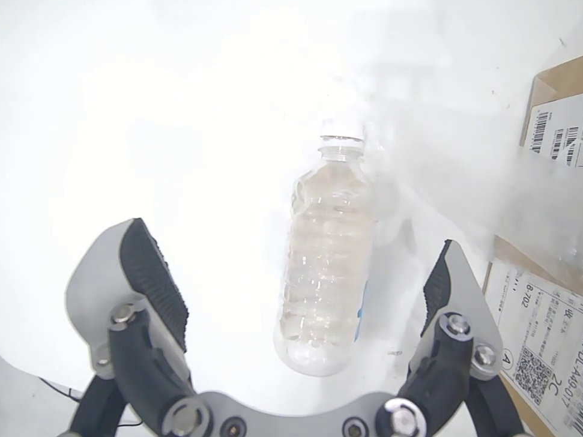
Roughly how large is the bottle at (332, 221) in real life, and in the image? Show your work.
Real size ≈ 17.6 cm
Opposite edges: (313, 375), (345, 118)
Size in pixels = √((345 - 313)² + (375 - 118)²) = 259 px
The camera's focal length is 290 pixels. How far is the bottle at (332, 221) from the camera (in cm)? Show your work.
Distance = focal length · real size / size in pixels = 290 · 17.6 / 259 = 19.7 cm
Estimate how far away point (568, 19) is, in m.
0.196
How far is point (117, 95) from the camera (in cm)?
23.1
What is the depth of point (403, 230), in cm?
24.0
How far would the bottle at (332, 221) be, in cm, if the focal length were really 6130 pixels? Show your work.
Distance = focal length · real size / size in pixels = 6130 · 17.6 / 259 = 416.6 cm
